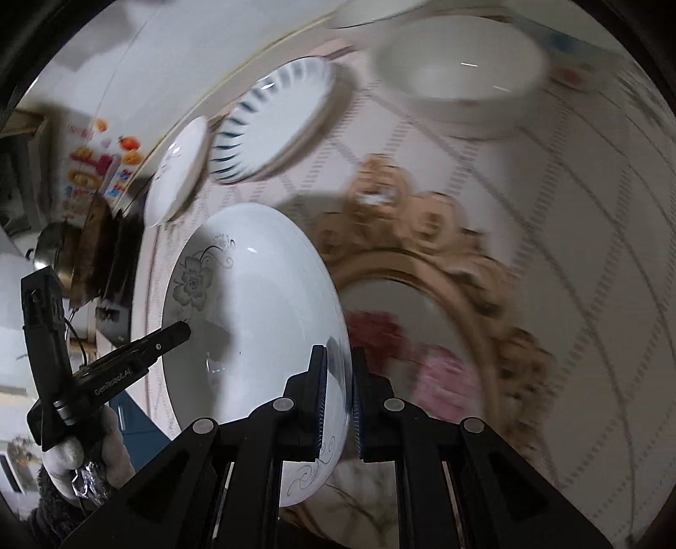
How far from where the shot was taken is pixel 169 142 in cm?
40.8

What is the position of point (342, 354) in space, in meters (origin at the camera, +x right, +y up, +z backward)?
(0.002, -0.027, -0.103)

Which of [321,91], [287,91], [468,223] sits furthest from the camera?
[287,91]

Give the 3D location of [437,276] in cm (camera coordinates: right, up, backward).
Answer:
(5.7, 0.6, -14.2)

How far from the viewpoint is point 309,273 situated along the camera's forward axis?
5.12 inches

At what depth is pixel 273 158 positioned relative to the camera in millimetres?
210

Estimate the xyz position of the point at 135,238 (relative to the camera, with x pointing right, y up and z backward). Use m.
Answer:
(-0.475, 0.115, -0.474)

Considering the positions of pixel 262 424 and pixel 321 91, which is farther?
pixel 321 91

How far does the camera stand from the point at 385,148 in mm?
172

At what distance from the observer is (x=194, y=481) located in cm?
4.1

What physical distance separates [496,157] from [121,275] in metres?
0.69

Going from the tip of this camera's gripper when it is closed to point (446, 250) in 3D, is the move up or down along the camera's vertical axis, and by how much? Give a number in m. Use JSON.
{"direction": "up", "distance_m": 0.058}

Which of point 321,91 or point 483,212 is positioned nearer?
point 483,212

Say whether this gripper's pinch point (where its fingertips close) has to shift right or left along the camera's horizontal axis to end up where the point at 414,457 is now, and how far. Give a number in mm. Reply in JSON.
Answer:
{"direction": "right", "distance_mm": 18}

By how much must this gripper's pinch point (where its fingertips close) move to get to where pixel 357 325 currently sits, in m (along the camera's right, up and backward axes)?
(0.012, 0.012, -0.035)

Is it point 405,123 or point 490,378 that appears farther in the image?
point 405,123

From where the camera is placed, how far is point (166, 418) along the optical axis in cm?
29.4

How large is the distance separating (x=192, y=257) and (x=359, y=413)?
7.13 inches

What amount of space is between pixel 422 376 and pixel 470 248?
78mm

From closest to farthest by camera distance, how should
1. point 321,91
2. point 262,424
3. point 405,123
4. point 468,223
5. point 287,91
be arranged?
point 262,424
point 468,223
point 405,123
point 321,91
point 287,91

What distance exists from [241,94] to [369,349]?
427mm

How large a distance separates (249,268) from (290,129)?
163 millimetres

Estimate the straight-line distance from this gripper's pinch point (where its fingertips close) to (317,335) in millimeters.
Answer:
17

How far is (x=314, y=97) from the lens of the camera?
0.741 feet

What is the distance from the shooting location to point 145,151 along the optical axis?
43.3 centimetres

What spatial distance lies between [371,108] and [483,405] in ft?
0.76

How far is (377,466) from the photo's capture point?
14.0cm
